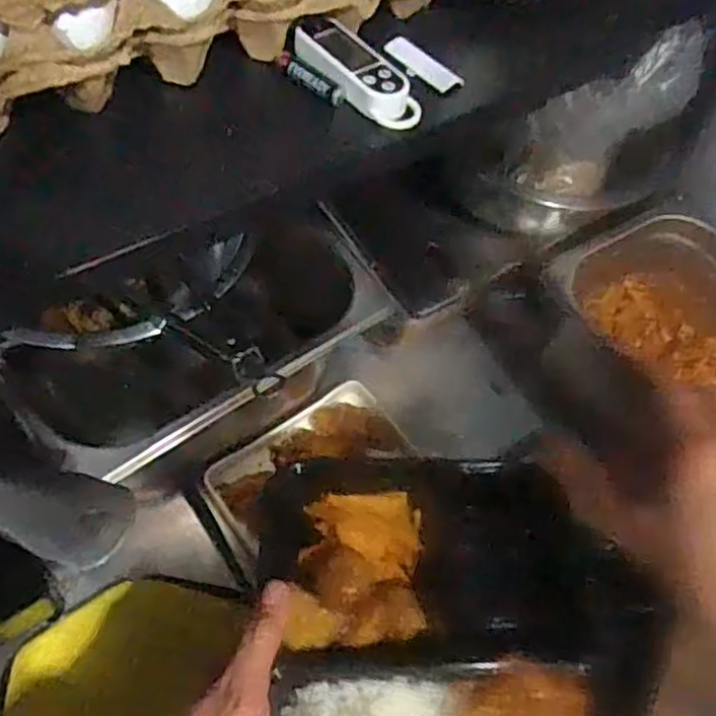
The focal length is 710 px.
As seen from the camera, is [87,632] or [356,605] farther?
[87,632]

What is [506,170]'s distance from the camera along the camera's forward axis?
1.892ft

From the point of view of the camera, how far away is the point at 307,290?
687 millimetres

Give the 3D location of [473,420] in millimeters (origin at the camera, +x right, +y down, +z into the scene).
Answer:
(110, 59, 680)

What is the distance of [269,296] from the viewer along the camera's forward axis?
0.68 m

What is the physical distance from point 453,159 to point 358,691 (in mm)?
407

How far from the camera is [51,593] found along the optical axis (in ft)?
1.72

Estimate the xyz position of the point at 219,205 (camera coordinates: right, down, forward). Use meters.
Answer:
(-0.115, -0.127, 0.593)

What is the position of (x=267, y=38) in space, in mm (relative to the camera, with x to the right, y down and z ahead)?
(-46, -161, 360)

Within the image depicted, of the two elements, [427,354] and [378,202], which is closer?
[378,202]

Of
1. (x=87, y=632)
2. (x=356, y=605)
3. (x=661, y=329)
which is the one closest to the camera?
(x=356, y=605)

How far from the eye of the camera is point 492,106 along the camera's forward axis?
56.2 centimetres

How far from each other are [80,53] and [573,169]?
0.40 metres

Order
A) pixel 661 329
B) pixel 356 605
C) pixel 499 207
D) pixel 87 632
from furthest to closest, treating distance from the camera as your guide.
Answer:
pixel 661 329, pixel 499 207, pixel 87 632, pixel 356 605

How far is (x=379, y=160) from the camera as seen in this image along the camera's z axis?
0.59 meters

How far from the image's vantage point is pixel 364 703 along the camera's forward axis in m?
0.36

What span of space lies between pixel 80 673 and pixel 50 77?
406 millimetres

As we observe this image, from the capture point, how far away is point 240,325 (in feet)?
2.23

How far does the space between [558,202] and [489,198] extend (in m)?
0.06

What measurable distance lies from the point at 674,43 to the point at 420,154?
0.21 m

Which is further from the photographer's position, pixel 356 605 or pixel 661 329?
pixel 661 329

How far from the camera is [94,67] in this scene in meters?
0.31

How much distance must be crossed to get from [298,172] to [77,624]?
1.275 feet
